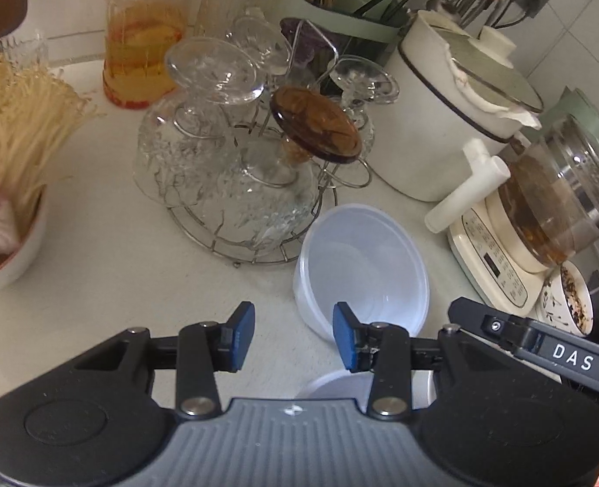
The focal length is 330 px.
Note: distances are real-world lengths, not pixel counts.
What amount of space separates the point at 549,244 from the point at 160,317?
1.393ft

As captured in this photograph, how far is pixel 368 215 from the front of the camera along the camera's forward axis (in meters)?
0.27

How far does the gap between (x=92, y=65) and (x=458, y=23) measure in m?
0.50

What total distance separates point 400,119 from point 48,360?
1.266ft

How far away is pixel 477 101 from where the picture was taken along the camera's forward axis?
248 millimetres

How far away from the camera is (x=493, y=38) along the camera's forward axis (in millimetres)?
244

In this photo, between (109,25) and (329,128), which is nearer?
(329,128)

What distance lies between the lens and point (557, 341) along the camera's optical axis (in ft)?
0.38

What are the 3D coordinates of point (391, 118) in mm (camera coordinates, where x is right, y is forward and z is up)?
(100, 323, 134)

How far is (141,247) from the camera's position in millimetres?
238

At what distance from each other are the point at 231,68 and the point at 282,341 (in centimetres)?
19.7

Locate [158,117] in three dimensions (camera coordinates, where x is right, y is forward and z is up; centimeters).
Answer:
(-9.2, 18.7, 8.2)

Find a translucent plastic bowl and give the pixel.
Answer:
(363, 265)

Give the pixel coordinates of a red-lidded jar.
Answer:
[143, 35]

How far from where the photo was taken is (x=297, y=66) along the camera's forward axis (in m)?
0.22

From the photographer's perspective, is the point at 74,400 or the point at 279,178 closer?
the point at 74,400

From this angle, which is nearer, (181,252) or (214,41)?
(214,41)

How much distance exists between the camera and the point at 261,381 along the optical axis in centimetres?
22.5

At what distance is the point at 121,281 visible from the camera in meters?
0.22
